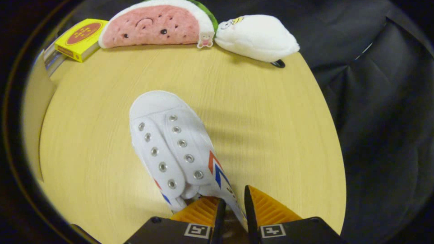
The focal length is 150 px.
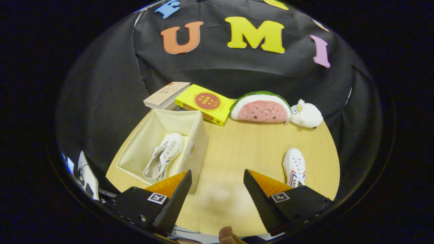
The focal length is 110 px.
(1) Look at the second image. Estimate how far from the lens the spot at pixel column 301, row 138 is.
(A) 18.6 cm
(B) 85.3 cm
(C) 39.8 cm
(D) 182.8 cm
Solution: (C) 39.8 cm
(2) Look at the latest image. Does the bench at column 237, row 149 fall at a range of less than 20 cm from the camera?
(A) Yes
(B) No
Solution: (B) No
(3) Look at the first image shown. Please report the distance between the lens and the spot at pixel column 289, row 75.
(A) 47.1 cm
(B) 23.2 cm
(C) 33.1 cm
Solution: (C) 33.1 cm
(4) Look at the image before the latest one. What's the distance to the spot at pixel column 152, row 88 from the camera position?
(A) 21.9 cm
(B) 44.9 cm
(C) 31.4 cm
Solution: (A) 21.9 cm
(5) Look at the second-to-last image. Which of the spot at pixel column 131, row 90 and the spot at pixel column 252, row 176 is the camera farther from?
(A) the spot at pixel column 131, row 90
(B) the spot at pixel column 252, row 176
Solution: (A) the spot at pixel column 131, row 90
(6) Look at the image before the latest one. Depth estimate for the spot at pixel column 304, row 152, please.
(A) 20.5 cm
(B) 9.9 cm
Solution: (A) 20.5 cm
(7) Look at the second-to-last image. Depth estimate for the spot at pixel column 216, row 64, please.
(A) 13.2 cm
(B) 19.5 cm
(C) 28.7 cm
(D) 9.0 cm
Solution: (C) 28.7 cm
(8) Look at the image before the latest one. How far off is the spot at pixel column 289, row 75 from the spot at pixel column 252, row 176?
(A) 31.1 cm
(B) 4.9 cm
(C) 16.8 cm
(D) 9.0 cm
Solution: (A) 31.1 cm
